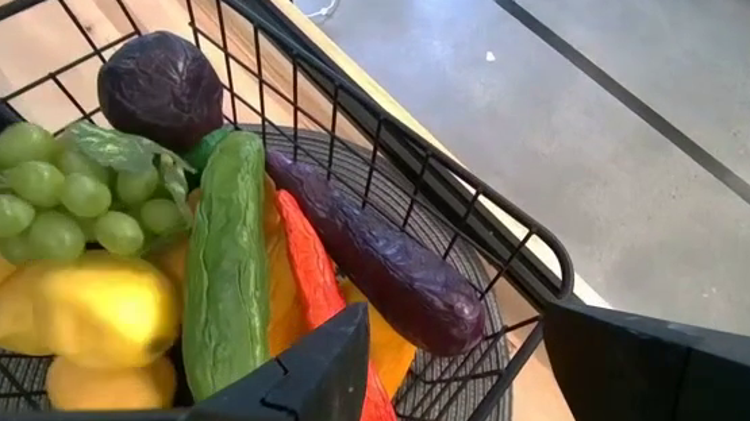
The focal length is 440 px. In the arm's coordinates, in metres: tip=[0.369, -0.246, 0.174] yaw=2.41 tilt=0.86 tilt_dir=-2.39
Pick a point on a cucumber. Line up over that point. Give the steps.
Cucumber: pixel (229, 257)
Spot straight below the gripper: (409, 412)
Offset right in the picture ~ -0.091 m
Offset up in the picture ~ 0.054 m
Picture right, in the arm's axes = (cos(yaw), sin(yaw)) = (cos(2.41), sin(2.41)) = (-0.744, 0.668)
Picture up, in the arm's axes = (-sin(yaw), cos(yaw)) = (-0.668, -0.744)
Move = offset right * picture right + offset up * picture up = -0.091 * (-0.744, 0.668) + 0.054 * (-0.668, -0.744) = (0.032, -0.101) m
New position = tip + move = (0.369, -0.246) + (0.032, -0.101) = (0.401, -0.347) m
Distance to move = sqrt(0.032**2 + (-0.101)**2) = 0.106 m
Lined up to begin with (within 0.02 m)? 0.106 >= 0.02, so no
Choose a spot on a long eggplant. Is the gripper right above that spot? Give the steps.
Long eggplant: pixel (383, 257)
Spot straight below the gripper: (409, 412)
Offset right in the picture ~ -0.021 m
Offset up in the picture ~ 0.066 m
Picture right, in the arm's axes = (cos(yaw), sin(yaw)) = (cos(2.41), sin(2.41)) = (-0.744, 0.668)
Picture up, in the arm's axes = (-sin(yaw), cos(yaw)) = (-0.668, -0.744)
Move = offset right * picture right + offset up * picture up = -0.021 * (-0.744, 0.668) + 0.066 * (-0.668, -0.744) = (-0.028, -0.063) m
New position = tip + move = (0.369, -0.246) + (-0.028, -0.063) = (0.341, -0.309) m
Distance to move = sqrt((-0.028)**2 + (-0.063)**2) = 0.069 m
Lined up (within 0.02 m)? 0.069 >= 0.02, so no
